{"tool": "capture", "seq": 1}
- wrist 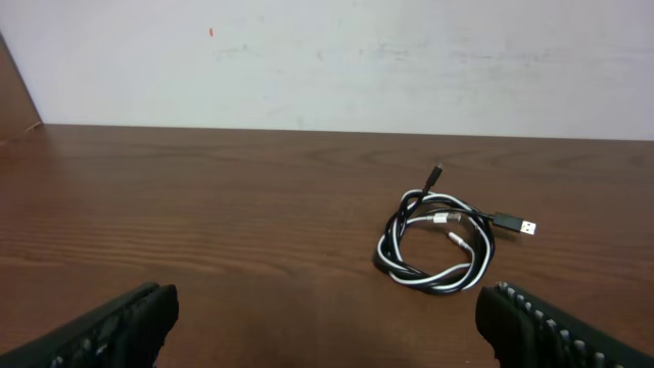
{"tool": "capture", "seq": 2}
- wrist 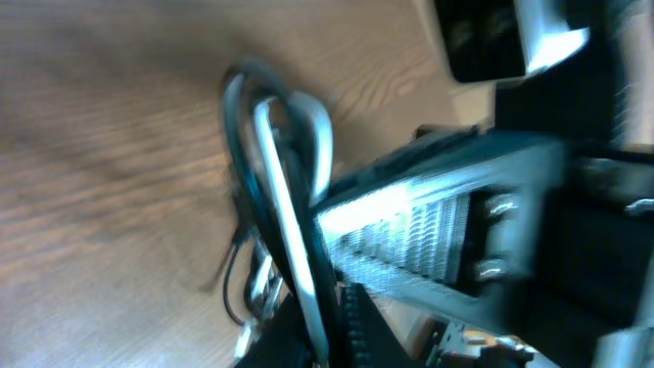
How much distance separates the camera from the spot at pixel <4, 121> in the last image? The camera is 24.0 cm from the spot at pixel <4, 121> in the last image.
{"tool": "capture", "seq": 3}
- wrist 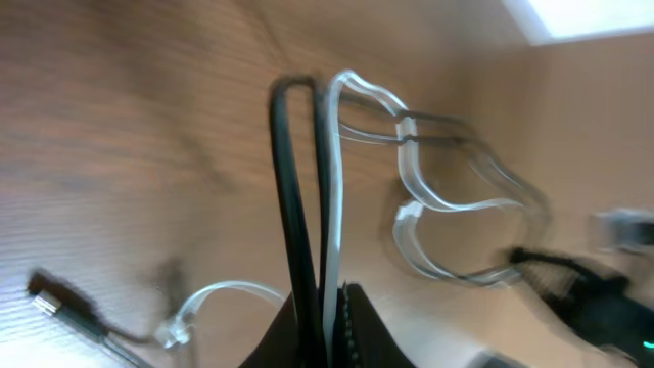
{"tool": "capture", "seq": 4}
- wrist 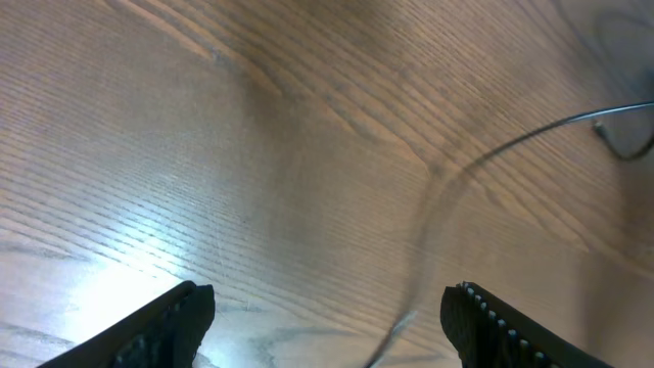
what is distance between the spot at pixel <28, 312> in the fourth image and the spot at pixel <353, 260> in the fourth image It's about 26.4 cm.
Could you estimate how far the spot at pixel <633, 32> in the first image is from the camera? Roughly 52.3 cm from the viewpoint.
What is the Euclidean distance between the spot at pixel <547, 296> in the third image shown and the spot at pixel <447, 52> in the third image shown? Somewhere around 33.5 cm.
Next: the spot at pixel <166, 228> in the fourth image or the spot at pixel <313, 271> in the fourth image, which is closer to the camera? The spot at pixel <166, 228> in the fourth image.
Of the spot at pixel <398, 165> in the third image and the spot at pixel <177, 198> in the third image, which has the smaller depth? It looks like the spot at pixel <177, 198> in the third image is nearer.
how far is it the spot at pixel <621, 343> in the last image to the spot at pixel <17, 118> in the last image Straight line: 73.7 cm.
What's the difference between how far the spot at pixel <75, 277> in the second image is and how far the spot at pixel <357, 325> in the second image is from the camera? 18.0 cm farther.
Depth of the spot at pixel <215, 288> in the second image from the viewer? About 32.5 cm from the camera.
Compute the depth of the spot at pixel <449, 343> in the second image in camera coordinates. 56.2 cm or so.
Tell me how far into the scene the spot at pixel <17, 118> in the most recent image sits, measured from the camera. Approximately 23.2 cm.
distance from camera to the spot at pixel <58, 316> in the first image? 27.7 cm or so.
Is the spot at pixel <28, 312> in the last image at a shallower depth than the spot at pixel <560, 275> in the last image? Yes
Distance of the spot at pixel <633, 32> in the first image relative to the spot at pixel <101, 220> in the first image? Approximately 81.2 cm.
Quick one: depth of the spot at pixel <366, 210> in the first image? The spot at pixel <366, 210> in the first image sits about 41.3 cm away.
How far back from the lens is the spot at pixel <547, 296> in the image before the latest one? That's 32.4 cm.
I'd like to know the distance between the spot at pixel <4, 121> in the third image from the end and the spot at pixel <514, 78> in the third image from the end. It's about 32.6 cm.
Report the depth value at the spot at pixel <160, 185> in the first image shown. That's 45.2 cm.
